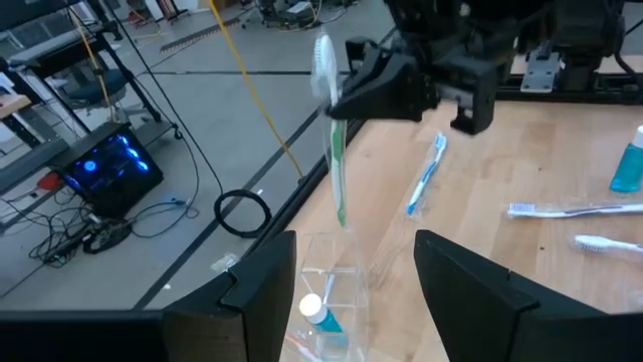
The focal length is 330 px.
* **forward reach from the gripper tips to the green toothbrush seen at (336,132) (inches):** 8
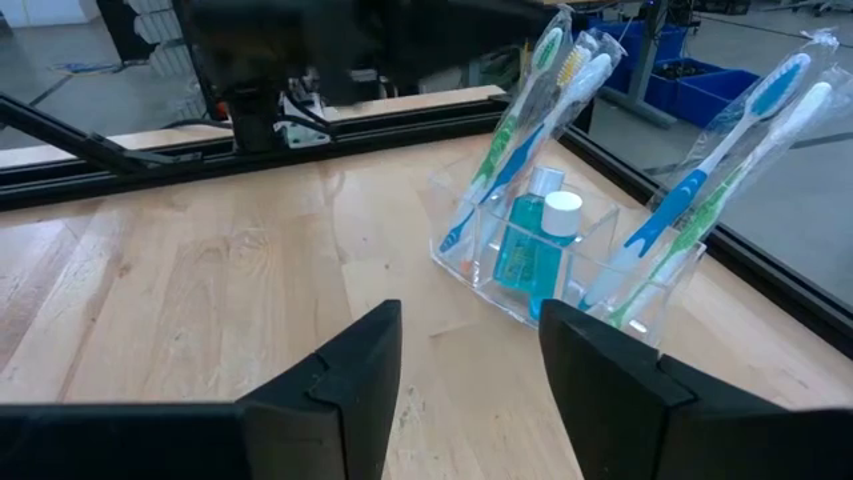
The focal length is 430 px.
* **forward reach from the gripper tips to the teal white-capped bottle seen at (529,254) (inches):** 7
